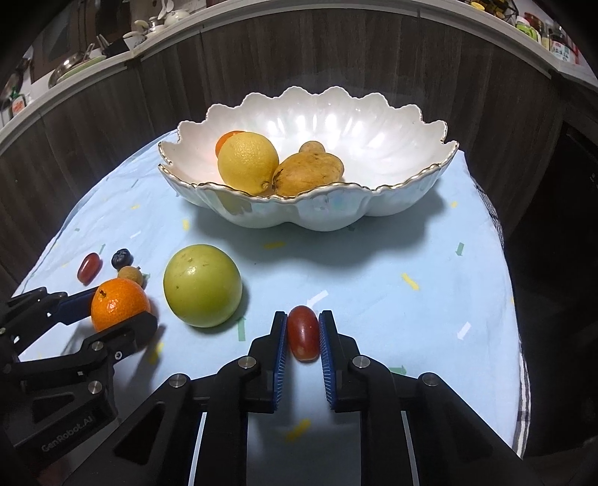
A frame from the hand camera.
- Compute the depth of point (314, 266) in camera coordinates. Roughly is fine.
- 6 in.
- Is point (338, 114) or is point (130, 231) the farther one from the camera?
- Point (338, 114).
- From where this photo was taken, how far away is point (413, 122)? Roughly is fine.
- 8 in.
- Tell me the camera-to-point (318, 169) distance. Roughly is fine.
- 6 in.
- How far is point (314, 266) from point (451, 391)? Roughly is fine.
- 5 in.
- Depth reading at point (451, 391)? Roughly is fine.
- 2 in.
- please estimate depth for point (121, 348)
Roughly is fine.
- 3 in.
